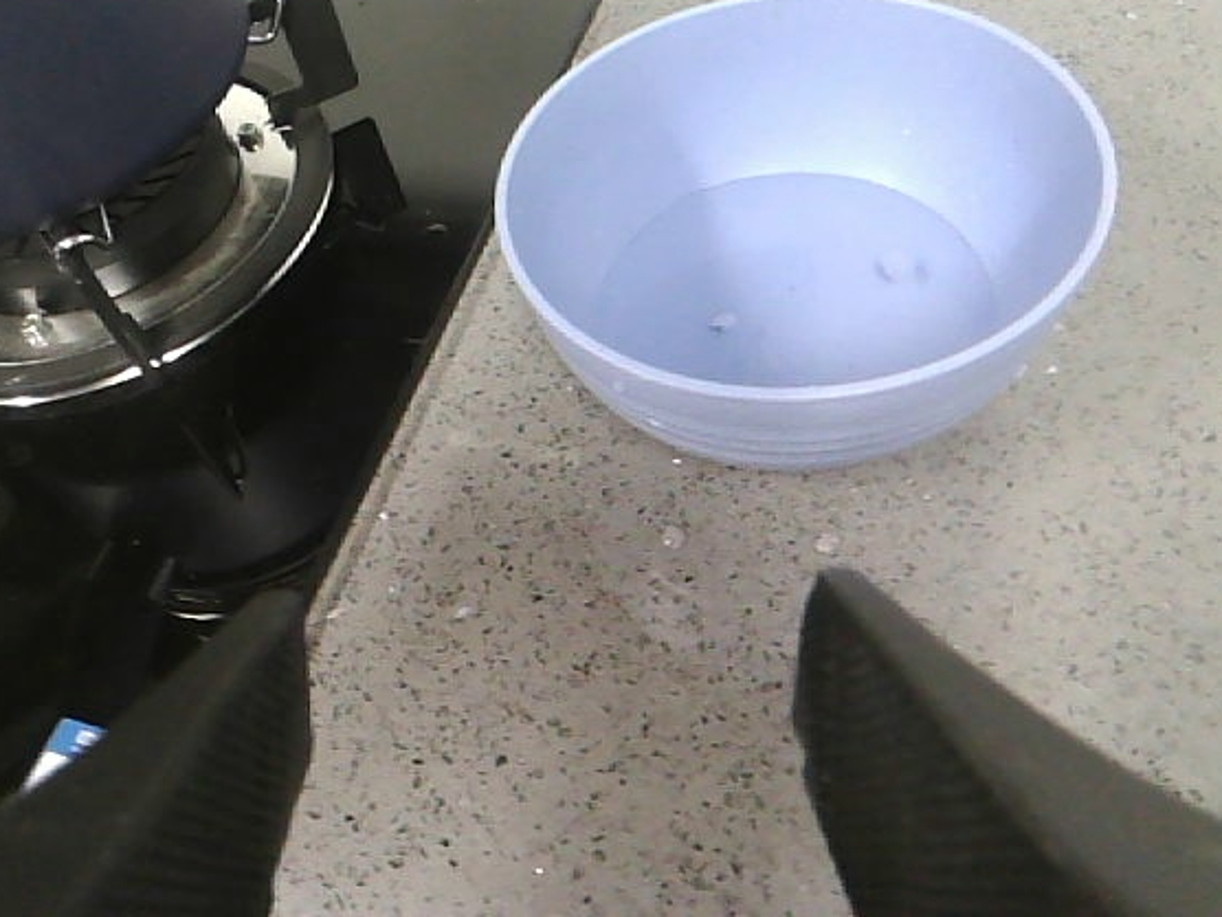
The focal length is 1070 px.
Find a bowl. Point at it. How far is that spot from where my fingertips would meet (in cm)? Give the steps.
Where the fingertips would meet: at (564, 658), depth ≈ 11.7 cm
Bowl: at (801, 218), depth ≈ 33.6 cm
Ahead = object depth − fingertip depth = 33.6 − 11.7 = 21.9 cm
Right of the fingertips ≈ 7.5 cm
Down from the fingertips ≈ -7.8 cm
Distance = √(ahead² + right² + down²) = √(21.9² + 7.5² + (-7.8)²) = 24.4 cm
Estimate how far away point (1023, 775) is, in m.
0.075
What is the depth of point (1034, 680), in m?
0.251
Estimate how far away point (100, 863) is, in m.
0.067
